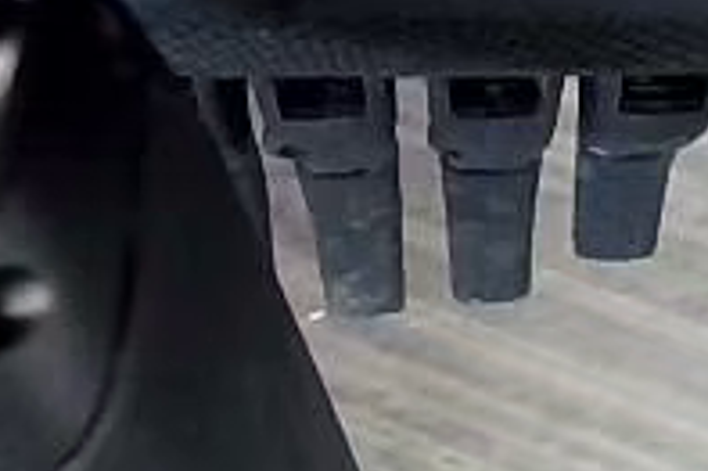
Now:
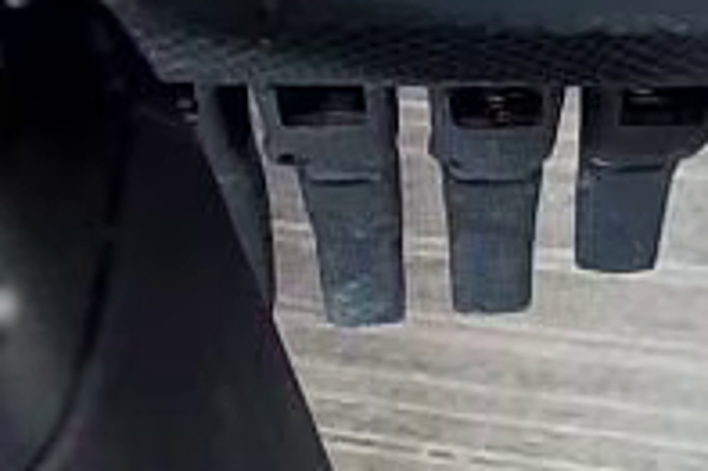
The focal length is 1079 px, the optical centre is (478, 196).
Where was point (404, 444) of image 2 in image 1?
[422, 442]
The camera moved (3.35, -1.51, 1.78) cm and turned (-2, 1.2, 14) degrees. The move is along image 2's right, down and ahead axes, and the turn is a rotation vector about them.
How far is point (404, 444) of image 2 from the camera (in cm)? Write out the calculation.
Same point in image 1: (422, 442)
Lens distortion: small
With the camera's turn undone = (422, 442) rotated by (2, -1.2, -14) degrees = (456, 412)
Shift in x = 456 - 404 = 52 px
Pixels from centre = 456 - 478 = -22 px
Depth = (focal length * move right - pixels from centre * move ahead) / shift = (1079 * 3.35 - (-22) * 1.78) / 52 = (3614.65 - (-39.16)) / 52 = 3653.81 / 52 = 70.3 cm
